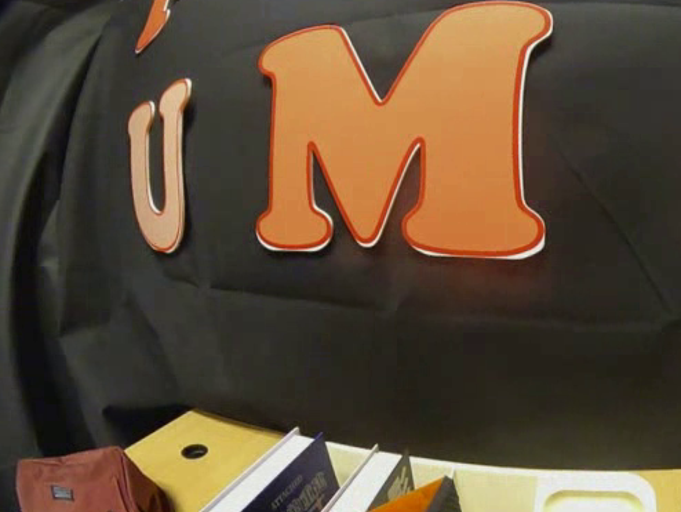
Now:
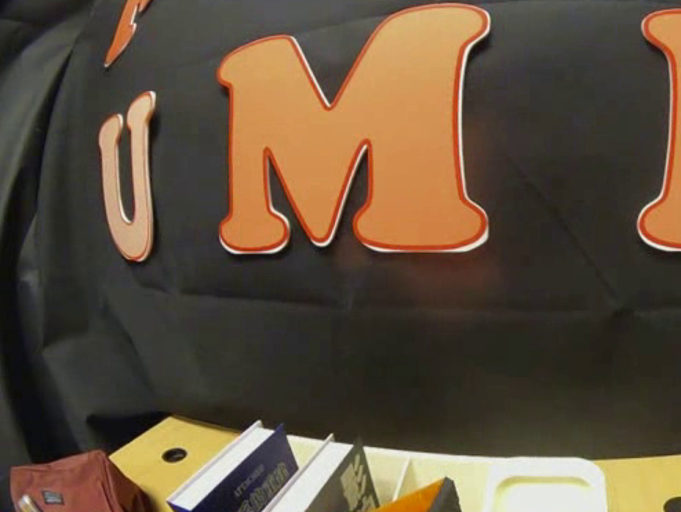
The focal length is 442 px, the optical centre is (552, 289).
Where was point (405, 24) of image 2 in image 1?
[463, 20]
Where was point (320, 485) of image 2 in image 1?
[369, 499]
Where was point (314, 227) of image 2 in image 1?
[360, 226]
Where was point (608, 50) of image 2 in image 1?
[671, 58]
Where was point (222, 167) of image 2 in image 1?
[262, 160]
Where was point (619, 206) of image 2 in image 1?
[679, 218]
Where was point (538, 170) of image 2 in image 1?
[599, 178]
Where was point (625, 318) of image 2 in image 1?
[676, 331]
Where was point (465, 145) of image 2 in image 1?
[524, 149]
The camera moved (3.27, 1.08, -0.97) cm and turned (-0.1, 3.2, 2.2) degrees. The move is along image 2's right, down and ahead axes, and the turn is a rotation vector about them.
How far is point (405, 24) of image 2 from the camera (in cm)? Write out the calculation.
Same point in image 1: (463, 20)
Lens distortion: too large to triangulate
Depth by eye ≈ 38.2 cm
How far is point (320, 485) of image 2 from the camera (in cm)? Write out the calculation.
Same point in image 1: (369, 499)
Lens distortion: too large to triangulate
Depth by eye ≈ 26.5 cm
